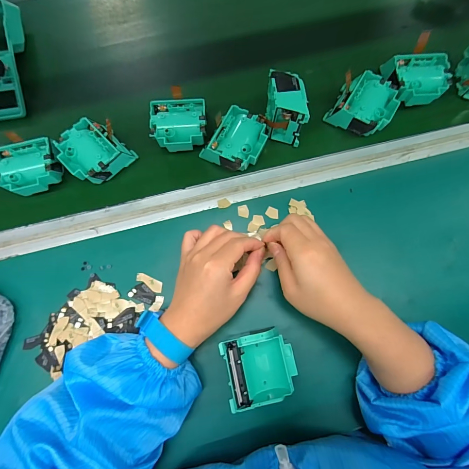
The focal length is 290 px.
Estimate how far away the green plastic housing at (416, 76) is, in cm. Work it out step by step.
Edges: (380, 75), (452, 75)
True size ≈ 10.3 cm
Size in pixels = 452 − 380 = 72 px
Distance = focal length × true size / size in pixels = 290 × 10.3 / 72 = 41.5 cm
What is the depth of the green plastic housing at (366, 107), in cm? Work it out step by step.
Edges: (379, 75), (344, 130)
True size ≈ 9.1 cm
Size in pixels = √((379 − 344)² + (130 − 75)²) = 65 px
Distance = focal length × true size / size in pixels = 290 × 9.1 / 65 = 40.6 cm
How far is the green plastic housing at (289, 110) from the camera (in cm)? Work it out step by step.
Edges: (291, 72), (285, 143)
True size ≈ 9.6 cm
Size in pixels = √((291 − 285)² + (143 − 72)²) = 71 px
Distance = focal length × true size / size in pixels = 290 × 9.6 / 71 = 39.2 cm
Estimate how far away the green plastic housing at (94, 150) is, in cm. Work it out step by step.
Edges: (67, 129), (114, 176)
True size ≈ 9.1 cm
Size in pixels = √((114 − 67)² + (176 − 129)²) = 66 px
Distance = focal length × true size / size in pixels = 290 × 9.1 / 66 = 40.0 cm
